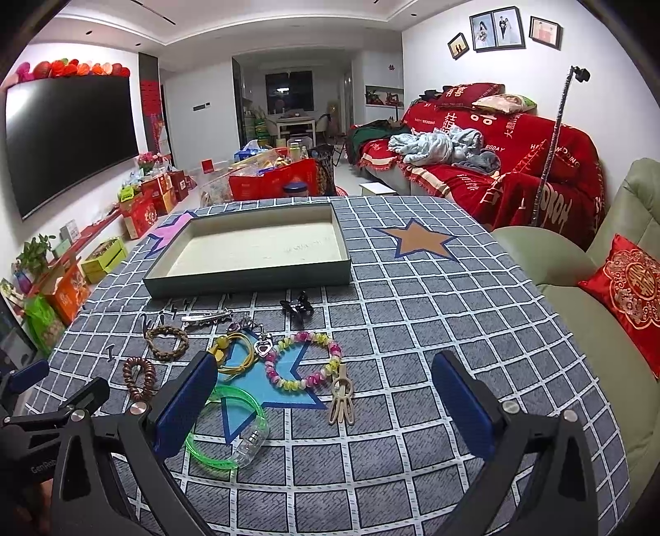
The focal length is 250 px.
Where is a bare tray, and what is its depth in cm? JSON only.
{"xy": [285, 246], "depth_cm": 39.8}
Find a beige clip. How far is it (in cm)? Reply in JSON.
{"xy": [342, 386], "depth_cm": 20.5}
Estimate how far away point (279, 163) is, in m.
1.13
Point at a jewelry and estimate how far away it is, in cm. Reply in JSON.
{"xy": [321, 339], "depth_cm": 24.5}
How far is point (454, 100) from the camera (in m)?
1.54
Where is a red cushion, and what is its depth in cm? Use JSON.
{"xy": [461, 95], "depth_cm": 142.8}
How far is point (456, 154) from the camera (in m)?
1.30
